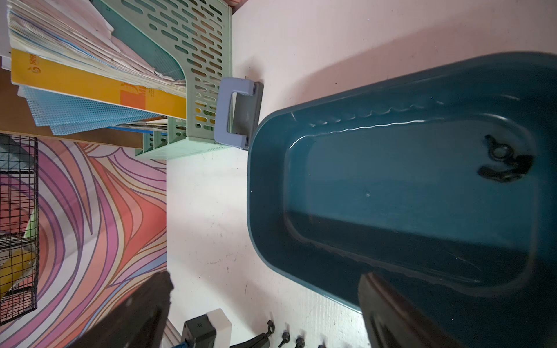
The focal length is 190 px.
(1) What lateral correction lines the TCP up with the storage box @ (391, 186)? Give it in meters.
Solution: 0.12 meters right.
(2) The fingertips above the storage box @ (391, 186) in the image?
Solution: No.
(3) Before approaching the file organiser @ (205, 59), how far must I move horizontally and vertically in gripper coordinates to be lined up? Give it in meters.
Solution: Go 0.12 meters left and 0.10 meters up.
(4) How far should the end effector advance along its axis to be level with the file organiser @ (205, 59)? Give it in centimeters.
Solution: Roughly 33 centimeters.
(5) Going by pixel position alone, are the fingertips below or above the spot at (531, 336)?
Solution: In the image, the fingertips are above the spot at (531, 336).
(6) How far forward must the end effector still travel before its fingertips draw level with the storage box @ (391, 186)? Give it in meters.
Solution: The storage box @ (391, 186) is 0.11 meters ahead.
